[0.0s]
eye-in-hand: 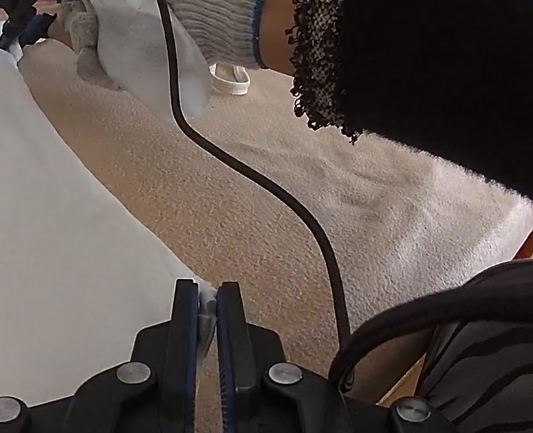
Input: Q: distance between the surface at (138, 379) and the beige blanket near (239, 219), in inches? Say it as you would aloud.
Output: six inches
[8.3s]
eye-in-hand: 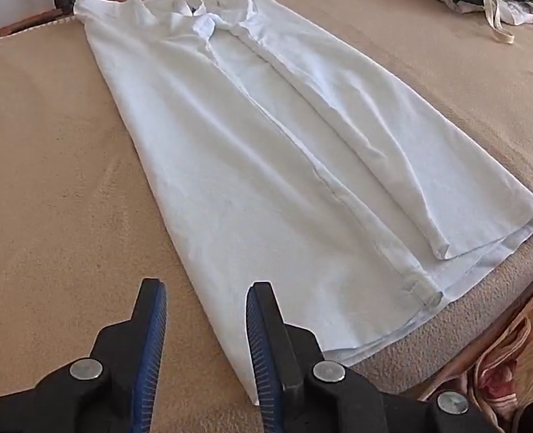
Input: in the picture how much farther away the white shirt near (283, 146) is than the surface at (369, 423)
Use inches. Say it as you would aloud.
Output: eight inches
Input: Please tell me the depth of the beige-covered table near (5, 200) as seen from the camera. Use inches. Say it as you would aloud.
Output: ten inches
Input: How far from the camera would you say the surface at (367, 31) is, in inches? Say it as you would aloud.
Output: seventeen inches
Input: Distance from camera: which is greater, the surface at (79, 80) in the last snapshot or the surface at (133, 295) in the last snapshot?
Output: the surface at (79, 80) in the last snapshot
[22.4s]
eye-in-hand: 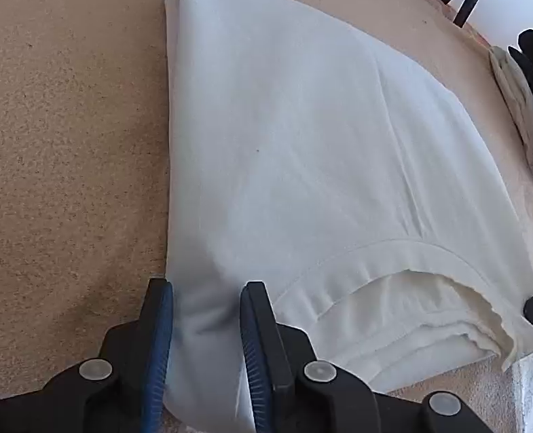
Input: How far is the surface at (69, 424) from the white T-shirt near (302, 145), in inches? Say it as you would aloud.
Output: five inches
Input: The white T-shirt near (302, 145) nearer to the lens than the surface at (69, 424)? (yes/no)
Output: no
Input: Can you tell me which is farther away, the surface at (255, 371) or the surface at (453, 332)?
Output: the surface at (453, 332)
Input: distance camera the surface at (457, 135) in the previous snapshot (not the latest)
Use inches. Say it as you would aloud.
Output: eleven inches
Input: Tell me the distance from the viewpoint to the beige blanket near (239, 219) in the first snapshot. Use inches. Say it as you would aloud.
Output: nine inches
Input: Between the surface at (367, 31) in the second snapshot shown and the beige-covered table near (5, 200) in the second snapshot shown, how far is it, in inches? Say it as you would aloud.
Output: sixteen inches
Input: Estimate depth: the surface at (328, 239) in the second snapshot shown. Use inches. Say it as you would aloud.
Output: nine inches
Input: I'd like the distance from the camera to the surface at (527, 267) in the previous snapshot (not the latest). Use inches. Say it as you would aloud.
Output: nine inches
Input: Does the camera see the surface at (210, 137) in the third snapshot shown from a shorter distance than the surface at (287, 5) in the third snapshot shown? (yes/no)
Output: yes
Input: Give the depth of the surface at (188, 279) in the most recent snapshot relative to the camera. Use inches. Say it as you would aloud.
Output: five inches
